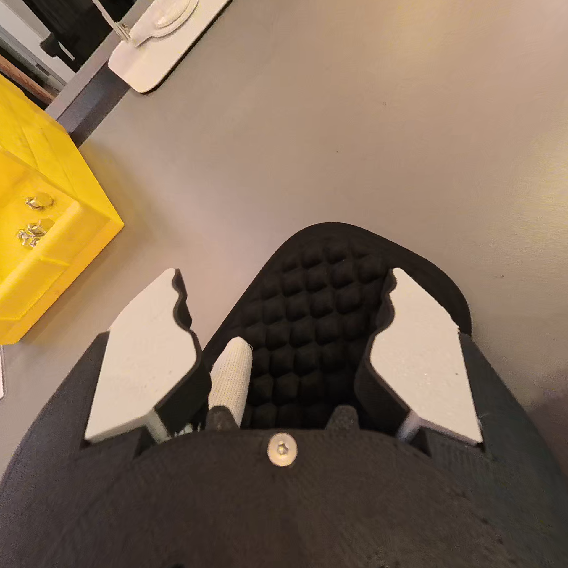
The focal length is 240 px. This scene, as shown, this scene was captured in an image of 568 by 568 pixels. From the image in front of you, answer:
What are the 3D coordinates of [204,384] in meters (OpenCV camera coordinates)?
(-0.025, 0.031, 0.074)

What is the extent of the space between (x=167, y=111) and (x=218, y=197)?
0.523ft

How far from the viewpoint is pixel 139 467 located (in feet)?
0.152

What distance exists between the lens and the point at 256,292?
15.6cm

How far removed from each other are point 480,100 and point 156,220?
275 millimetres

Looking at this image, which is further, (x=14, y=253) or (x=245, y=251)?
(x=14, y=253)

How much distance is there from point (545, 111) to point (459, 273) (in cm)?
10.9

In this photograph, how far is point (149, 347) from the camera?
76 mm

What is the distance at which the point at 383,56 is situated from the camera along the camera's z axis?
19.1 centimetres

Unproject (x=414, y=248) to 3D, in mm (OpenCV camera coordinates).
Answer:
(82, -23, 150)

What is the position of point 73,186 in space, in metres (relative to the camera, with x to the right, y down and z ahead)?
(-0.206, -0.096, 0.234)

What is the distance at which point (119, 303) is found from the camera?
23.7 centimetres

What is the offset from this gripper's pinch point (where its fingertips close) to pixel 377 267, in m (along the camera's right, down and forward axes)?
(0.053, 0.001, -0.007)

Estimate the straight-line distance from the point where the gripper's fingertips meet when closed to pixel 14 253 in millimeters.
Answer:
421

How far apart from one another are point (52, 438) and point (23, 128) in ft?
1.025

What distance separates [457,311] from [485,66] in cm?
17.0

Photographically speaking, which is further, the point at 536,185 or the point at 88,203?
the point at 88,203

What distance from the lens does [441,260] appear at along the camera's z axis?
14.2 cm

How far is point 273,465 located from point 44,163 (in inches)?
11.82

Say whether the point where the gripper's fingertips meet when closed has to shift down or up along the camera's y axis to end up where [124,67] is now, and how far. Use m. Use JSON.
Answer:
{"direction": "up", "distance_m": 0.312}

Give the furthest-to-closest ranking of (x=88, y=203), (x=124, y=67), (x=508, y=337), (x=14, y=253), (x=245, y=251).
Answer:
(x=124, y=67), (x=14, y=253), (x=88, y=203), (x=245, y=251), (x=508, y=337)

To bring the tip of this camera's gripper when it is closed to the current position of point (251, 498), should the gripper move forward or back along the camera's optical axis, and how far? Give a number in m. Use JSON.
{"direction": "back", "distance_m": 0.100}

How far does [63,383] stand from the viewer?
6.6 cm

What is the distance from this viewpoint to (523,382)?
11.7cm

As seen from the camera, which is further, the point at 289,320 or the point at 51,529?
the point at 289,320

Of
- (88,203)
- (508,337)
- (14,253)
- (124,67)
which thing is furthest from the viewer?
(124,67)

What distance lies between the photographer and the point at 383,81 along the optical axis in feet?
0.606
